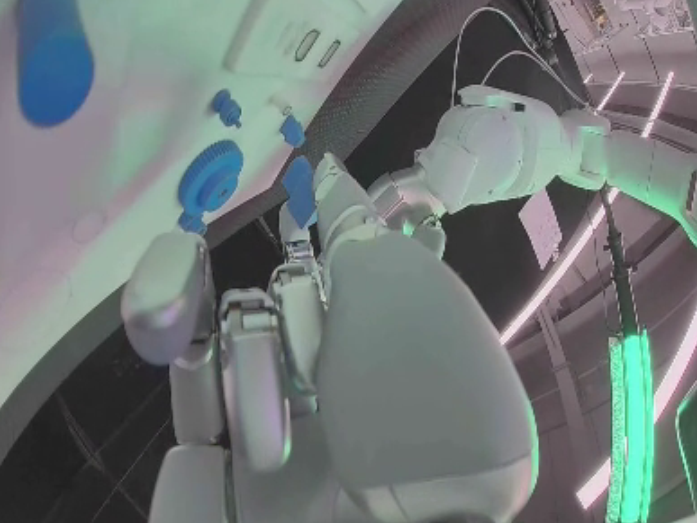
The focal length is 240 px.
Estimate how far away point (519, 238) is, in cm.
102.0
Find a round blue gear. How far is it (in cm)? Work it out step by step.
Position in the image: (208, 183)
Endpoints: (184, 207), (240, 150)
Span in pixels = sqrt((240 - 184)^2 + (207 - 150)^2) = 80 px
Physical span ≈ 5.7 cm
Depth = focal length * physical span / span in pixels = 240 * 5.7 / 80 = 17.1 cm
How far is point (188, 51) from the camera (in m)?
0.08
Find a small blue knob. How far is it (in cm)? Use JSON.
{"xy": [229, 110], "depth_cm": 12.5}
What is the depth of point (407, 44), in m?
0.32
